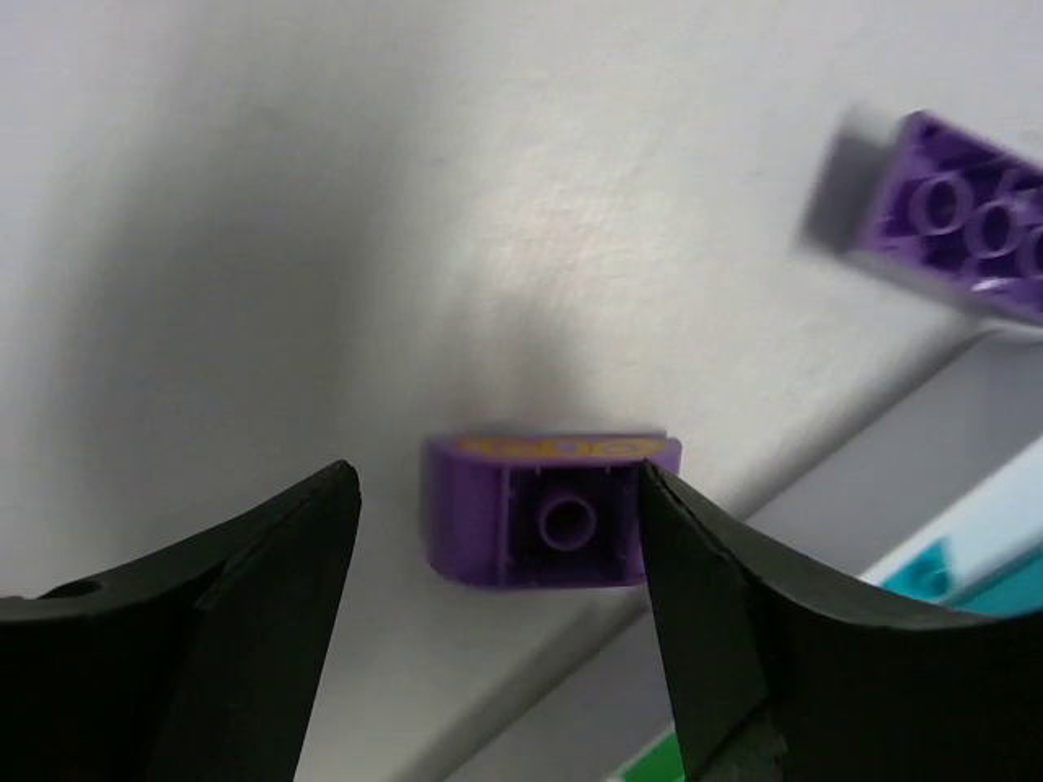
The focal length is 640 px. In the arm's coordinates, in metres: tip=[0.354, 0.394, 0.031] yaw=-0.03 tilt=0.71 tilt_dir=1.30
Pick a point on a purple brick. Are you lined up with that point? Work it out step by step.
Purple brick: at (954, 215)
Where the gripper would land if it went straight down: (495, 471)
Gap right in the image ≈ 0.106 m
Gap up in the image ≈ 0.059 m
Image right, in the arm's axes = (cos(yaw), sin(yaw)) = (cos(-0.03), sin(-0.03)) = (1.000, -0.030)
Image up, in the arm's axes = (-sin(yaw), cos(yaw)) = (0.030, 1.000)
Move = gap right * image right + gap up * image up = 0.106 * (1.000, -0.030) + 0.059 * (0.030, 1.000) = (0.108, 0.056) m
Goal = tip + move = (0.354, 0.394) + (0.108, 0.056) = (0.462, 0.450) m
Distance to move = sqrt(0.108^2 + 0.056^2) = 0.122 m
Lined up (within 0.02 m)? 0.122 >= 0.02, so no
